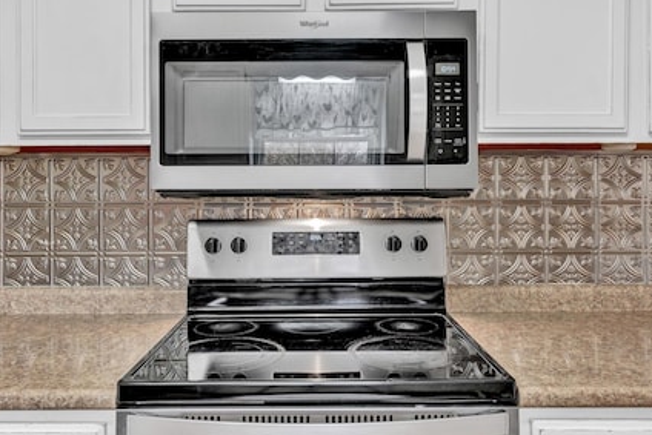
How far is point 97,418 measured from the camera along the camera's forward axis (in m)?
1.24

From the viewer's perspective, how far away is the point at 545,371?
53.2 inches

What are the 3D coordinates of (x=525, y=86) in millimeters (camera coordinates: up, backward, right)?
(299, -1628, 455)

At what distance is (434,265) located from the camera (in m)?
1.88

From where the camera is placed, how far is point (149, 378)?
127 centimetres

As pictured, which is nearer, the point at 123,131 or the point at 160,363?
the point at 160,363

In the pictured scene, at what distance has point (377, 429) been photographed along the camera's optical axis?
1.21 meters

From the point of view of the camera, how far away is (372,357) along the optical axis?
1472mm

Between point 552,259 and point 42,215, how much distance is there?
1406 mm

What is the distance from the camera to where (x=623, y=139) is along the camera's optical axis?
1646 mm

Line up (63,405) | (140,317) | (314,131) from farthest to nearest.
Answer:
(140,317) > (314,131) > (63,405)

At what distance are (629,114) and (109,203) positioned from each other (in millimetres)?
1341

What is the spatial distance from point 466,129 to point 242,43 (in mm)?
536

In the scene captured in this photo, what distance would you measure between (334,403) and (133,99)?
0.84 m

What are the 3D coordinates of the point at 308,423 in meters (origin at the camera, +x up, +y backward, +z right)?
(-0.35, -1.22, -0.03)

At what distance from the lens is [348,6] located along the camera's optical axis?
5.32 feet

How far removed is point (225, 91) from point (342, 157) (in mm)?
300

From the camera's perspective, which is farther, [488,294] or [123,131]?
[488,294]

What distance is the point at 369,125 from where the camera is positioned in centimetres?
160

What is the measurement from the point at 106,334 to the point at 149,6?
765 mm

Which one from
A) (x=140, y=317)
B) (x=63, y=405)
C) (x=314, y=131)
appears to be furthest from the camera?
(x=140, y=317)

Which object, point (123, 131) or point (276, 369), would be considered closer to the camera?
point (276, 369)

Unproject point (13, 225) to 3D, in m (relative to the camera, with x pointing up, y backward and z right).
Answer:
(-0.02, -1.95, -0.86)
